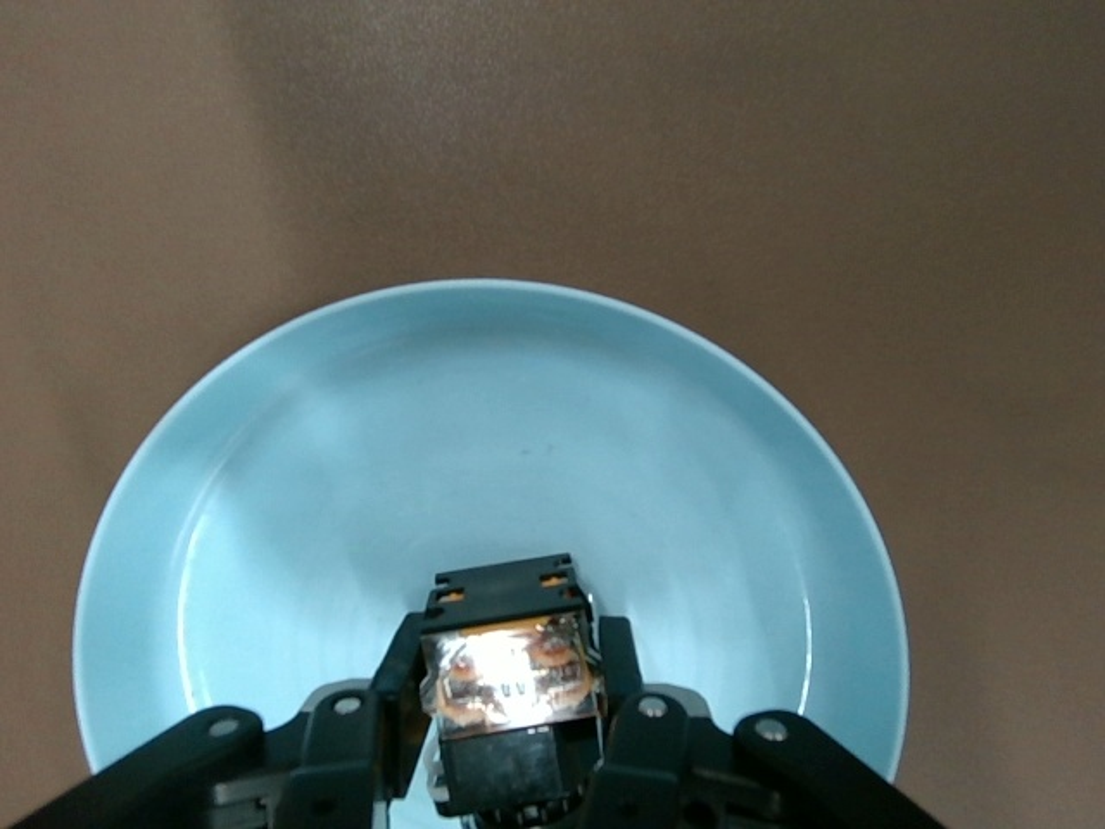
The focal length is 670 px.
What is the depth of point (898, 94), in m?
0.147
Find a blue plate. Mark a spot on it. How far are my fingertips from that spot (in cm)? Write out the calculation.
Where the fingertips would meet: at (515, 675), depth ≈ 16.4 cm
Blue plate: at (408, 432), depth ≈ 15.3 cm
Ahead = object depth − fingertip depth = 15.3 − 16.4 = -1.1 cm
Right of the fingertips ≈ -2.4 cm
Down from the fingertips ≈ -6.0 cm
Distance = √(ahead² + right² + down²) = √((-1.1)² + (-2.4)² + (-6.0)²) = 6.6 cm
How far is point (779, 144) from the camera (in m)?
0.150
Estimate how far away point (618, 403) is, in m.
0.150
